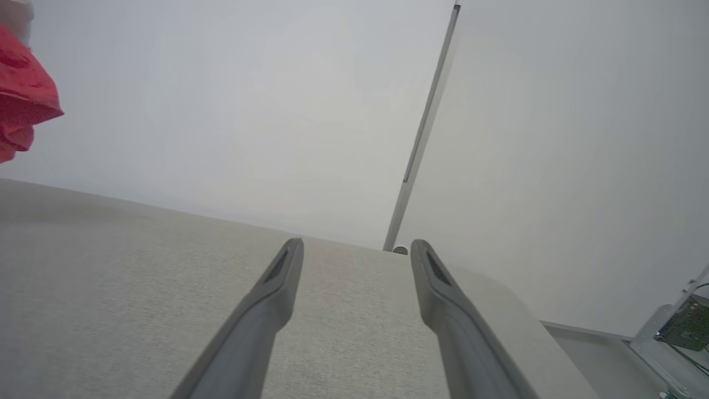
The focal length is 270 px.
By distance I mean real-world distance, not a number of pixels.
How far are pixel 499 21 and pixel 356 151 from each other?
38.6 cm

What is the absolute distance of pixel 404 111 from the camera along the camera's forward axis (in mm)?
573

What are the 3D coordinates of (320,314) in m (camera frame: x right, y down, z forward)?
(-0.037, 0.131, 0.306)

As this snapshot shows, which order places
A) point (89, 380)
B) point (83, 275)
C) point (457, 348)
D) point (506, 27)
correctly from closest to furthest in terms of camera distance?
1. point (457, 348)
2. point (89, 380)
3. point (83, 275)
4. point (506, 27)

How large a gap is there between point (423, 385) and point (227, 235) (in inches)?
12.91

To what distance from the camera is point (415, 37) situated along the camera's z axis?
1.704 ft

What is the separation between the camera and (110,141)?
59.5 centimetres

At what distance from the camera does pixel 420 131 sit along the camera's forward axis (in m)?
0.605

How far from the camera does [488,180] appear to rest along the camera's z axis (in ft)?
2.127

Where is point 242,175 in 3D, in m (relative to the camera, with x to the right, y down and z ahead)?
(-0.254, -0.051, 0.622)

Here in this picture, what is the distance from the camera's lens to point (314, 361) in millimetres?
253

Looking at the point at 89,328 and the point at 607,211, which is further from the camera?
the point at 607,211

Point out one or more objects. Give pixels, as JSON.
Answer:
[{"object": "garment", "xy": [22, 100]}]

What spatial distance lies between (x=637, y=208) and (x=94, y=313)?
1.057 m

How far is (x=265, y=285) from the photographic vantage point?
82 mm

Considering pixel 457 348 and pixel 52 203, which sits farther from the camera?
pixel 52 203

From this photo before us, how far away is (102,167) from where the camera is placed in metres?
0.615

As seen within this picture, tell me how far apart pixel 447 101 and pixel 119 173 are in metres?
0.768
